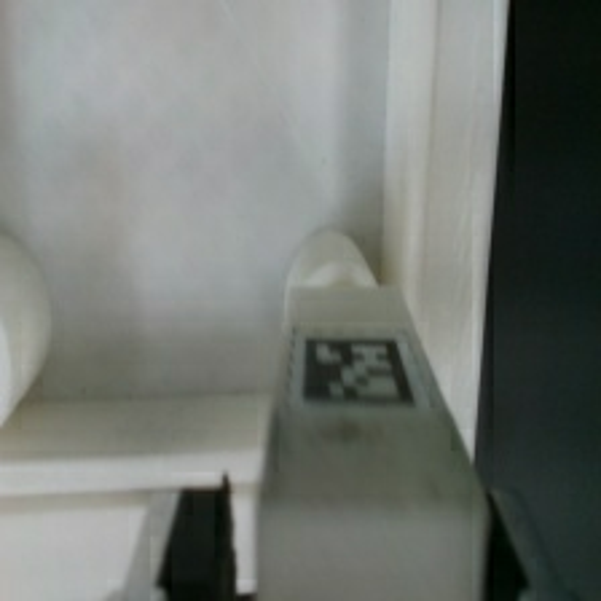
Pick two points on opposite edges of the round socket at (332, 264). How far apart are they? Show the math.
Actual size ≈ 2.7 cm
Endpoints: (287, 281), (360, 255)
Apparent size = √((360 − 287)² + (281 − 255)²) = 77 px
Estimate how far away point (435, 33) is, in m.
0.122
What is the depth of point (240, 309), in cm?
15.8
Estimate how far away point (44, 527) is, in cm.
13.7
